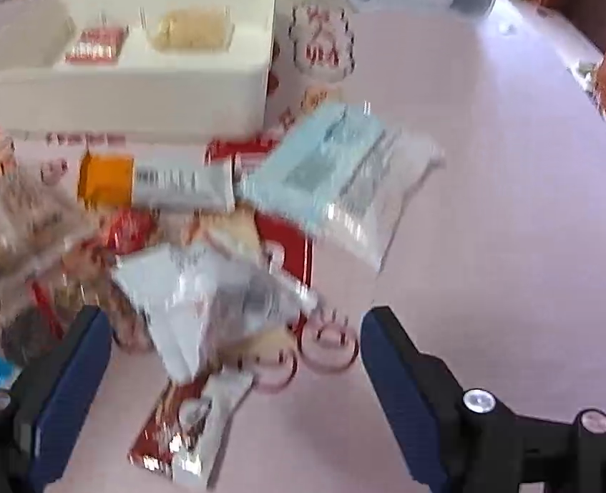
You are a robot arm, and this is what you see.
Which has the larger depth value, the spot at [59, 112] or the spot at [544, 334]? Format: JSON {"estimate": "spot at [59, 112]"}
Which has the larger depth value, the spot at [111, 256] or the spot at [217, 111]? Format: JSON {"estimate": "spot at [217, 111]"}
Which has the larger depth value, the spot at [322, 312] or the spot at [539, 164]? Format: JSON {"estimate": "spot at [539, 164]"}
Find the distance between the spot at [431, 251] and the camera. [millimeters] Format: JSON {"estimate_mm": 352}
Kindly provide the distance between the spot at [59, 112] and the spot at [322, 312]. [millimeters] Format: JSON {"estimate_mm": 309}
